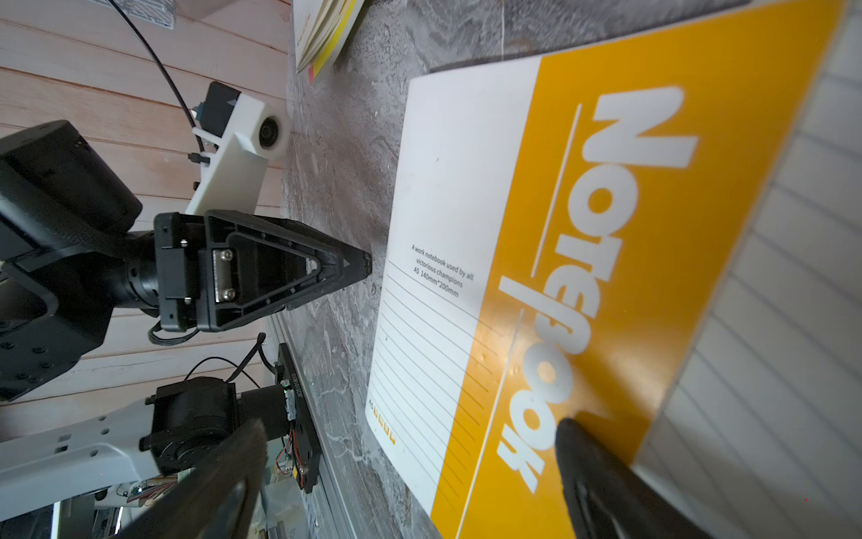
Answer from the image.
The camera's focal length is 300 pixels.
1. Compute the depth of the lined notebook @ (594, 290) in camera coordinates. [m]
0.088 metres
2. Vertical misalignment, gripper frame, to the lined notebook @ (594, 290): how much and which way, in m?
up 0.042 metres
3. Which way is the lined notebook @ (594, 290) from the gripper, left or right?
right
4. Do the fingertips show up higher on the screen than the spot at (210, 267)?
no
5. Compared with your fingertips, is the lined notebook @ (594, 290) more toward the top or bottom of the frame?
top
